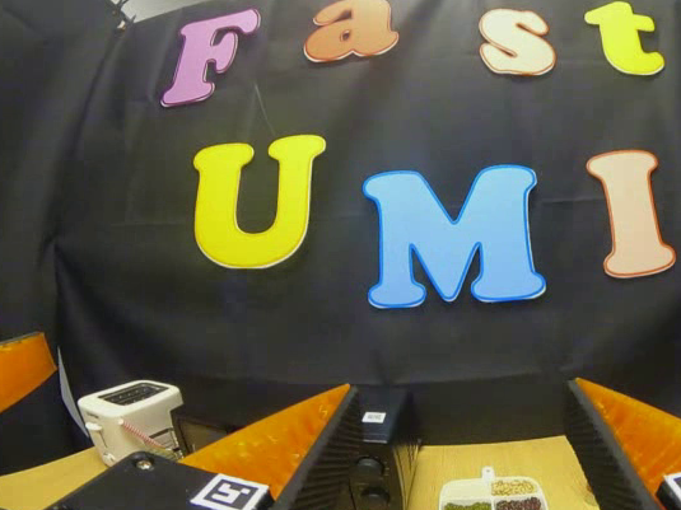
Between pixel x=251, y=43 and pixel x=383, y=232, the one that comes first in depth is pixel x=383, y=232.
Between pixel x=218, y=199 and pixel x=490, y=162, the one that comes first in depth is pixel x=490, y=162.
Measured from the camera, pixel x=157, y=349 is 34.4 inches away.
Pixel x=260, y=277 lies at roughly 32.2 inches from the camera.
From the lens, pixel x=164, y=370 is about 34.4 inches away.
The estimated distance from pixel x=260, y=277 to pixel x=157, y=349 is 13.8 inches.
